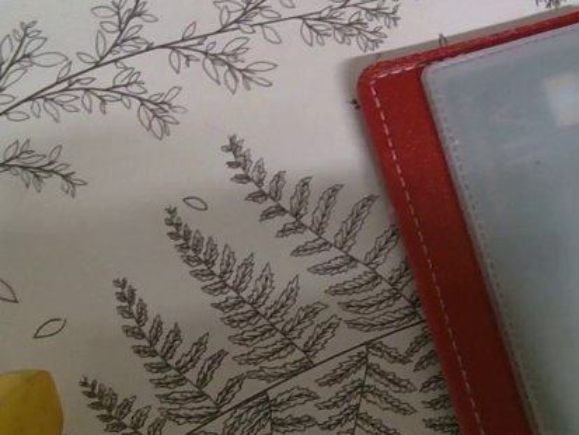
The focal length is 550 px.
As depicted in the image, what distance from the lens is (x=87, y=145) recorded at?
0.118m

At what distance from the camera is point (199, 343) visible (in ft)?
0.381

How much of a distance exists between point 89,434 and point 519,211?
0.100 meters

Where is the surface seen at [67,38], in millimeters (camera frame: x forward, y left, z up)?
(119, 48, 39)

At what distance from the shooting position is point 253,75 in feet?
0.391

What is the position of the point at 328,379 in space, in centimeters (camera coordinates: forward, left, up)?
(11.7, -0.8, -3.4)

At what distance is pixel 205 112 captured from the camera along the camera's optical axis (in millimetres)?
119

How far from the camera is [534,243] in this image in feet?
0.371

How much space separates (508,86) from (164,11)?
0.077 meters

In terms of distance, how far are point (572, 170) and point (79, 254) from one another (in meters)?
0.106

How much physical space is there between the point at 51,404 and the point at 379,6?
0.103 metres

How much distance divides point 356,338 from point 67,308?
0.061 meters

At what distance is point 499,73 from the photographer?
0.377 ft

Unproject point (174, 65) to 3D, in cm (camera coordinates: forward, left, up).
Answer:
(11.9, 2.5, 3.3)

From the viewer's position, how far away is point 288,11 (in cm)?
12.0

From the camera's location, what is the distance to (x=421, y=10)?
0.397 feet

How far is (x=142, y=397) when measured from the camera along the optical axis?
115 mm

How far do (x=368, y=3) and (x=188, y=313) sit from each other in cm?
7.9
